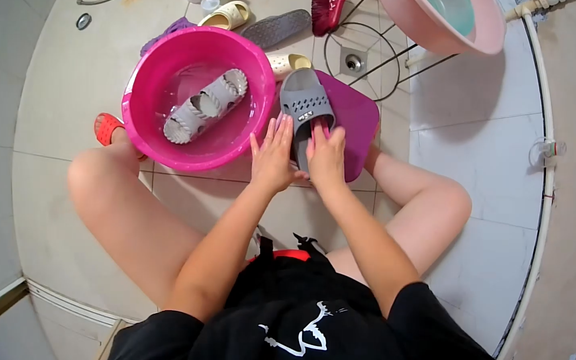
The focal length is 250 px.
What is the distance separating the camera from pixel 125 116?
521 mm

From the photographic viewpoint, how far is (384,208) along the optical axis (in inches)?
36.10

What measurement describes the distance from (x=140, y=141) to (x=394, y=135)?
2.993ft

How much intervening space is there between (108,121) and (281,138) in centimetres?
59.2

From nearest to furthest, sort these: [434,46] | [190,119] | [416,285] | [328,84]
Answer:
[416,285], [434,46], [328,84], [190,119]

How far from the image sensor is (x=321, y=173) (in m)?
0.46

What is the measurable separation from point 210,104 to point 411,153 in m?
0.81

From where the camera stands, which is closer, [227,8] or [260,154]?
[260,154]

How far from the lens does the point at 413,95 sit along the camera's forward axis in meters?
0.95

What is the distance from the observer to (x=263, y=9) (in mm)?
770

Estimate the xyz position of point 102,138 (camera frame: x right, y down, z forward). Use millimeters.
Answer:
(-604, -122, 628)

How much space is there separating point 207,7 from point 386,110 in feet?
2.65

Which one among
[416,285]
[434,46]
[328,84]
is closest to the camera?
[416,285]

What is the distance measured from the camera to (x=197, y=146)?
697 millimetres

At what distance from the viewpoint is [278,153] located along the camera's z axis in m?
0.48

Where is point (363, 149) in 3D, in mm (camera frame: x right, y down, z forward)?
(189, -74, 594)

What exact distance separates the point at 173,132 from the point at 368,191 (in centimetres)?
74.0

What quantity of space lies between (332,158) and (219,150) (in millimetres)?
374

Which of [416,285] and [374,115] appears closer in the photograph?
[416,285]

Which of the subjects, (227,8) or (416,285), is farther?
(227,8)

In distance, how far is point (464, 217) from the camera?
0.46m

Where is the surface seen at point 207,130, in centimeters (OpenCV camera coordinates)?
(-24.5, -14.8, 71.0)

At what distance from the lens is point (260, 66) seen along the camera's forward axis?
0.61 meters
